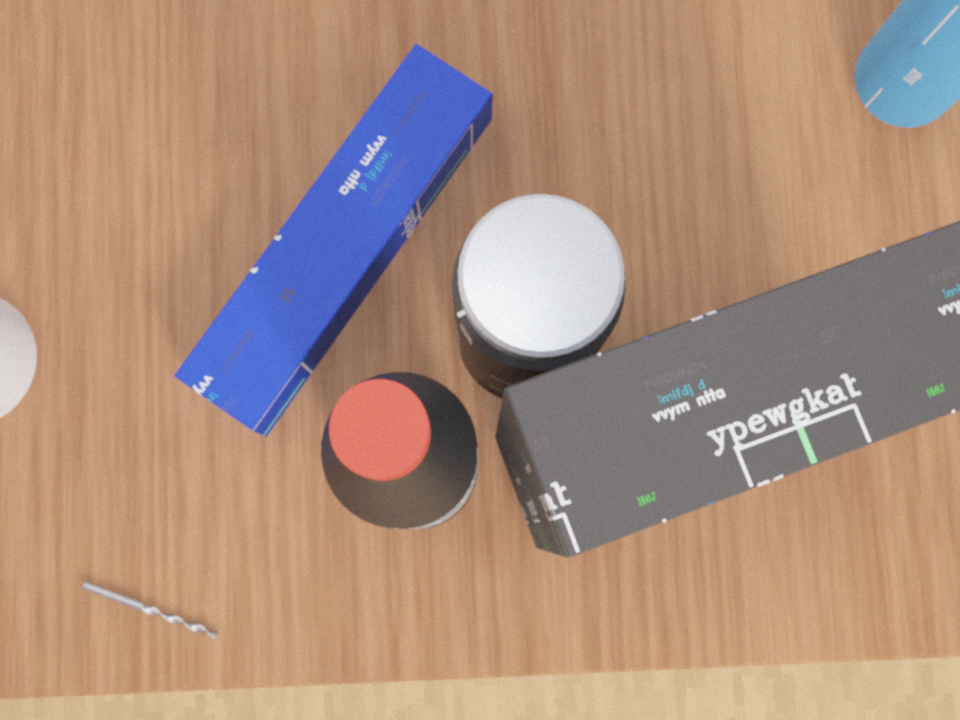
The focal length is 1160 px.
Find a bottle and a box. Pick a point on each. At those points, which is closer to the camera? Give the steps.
Bottle: at (397, 447), depth: about 35.1 cm
Box: at (338, 241), depth: about 55.8 cm
Compare the depths: 35.1 < 55.8
Answer: bottle
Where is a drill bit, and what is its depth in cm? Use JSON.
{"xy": [144, 607], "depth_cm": 56.7}
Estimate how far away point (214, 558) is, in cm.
57.4
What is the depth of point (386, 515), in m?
0.428
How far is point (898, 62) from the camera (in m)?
0.552
